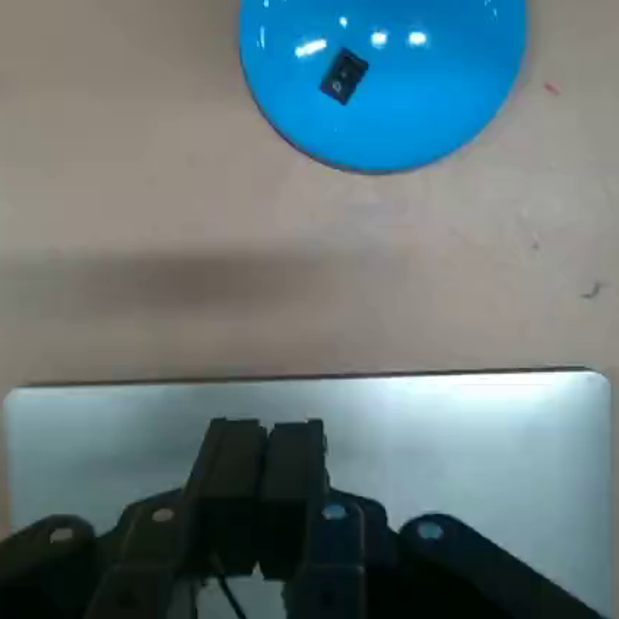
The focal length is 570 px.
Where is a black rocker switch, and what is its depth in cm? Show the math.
Position in the image: (340, 76)
Edge pixels: (331, 96), (355, 56)
Span in the image = sqrt((355 - 331)^2 + (96 - 56)^2) = 47 px
Real span: about 2.0 cm
Distance from the camera = focal length * real span / span in the image = 570 * 2.0 / 47 = 24.3 cm
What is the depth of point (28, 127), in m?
0.290
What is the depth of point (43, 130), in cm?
29.0
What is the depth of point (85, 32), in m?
0.287
